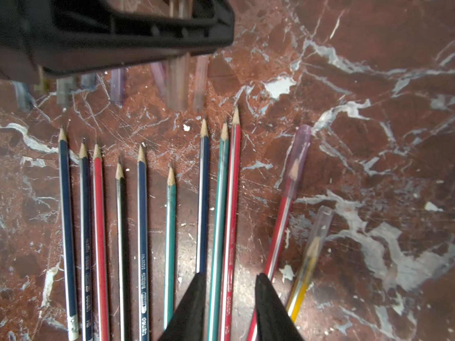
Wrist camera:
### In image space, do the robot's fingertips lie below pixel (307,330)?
Nope.

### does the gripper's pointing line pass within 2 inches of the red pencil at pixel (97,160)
Nope.

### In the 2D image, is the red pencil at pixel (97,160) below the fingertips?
Nope.

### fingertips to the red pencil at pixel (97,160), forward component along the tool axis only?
Around 9.6 centimeters forward.

